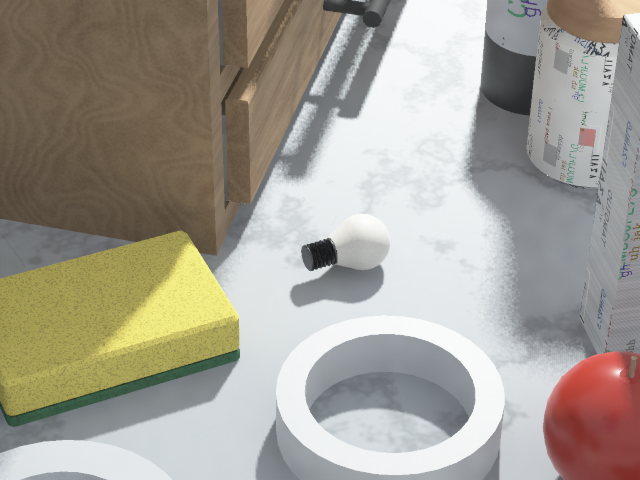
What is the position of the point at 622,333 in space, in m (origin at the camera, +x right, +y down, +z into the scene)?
(0.141, 0.043, 0.764)

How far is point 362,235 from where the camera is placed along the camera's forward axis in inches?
31.99

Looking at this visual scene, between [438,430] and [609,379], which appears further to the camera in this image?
[438,430]

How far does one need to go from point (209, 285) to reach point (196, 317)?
0.93 inches

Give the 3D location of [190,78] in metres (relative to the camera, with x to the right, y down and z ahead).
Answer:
(-0.061, -0.076, 0.775)

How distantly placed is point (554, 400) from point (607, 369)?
0.086 feet

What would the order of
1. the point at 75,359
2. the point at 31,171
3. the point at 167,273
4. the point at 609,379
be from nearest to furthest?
the point at 609,379 → the point at 75,359 → the point at 167,273 → the point at 31,171

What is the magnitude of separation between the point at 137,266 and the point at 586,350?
0.718 ft

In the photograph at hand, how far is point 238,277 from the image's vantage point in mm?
826

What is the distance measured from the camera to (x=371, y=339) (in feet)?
2.490

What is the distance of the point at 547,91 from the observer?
0.859 m

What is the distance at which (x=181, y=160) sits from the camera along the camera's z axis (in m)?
0.807

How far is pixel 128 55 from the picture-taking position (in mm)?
776

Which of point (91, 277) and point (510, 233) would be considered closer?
point (91, 277)

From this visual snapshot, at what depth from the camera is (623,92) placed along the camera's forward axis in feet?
2.317

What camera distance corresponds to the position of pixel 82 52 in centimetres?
78.1

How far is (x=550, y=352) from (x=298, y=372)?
5.08 inches

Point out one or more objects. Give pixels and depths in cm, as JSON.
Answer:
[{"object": "sponge", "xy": [110, 326], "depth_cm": 75.4}]
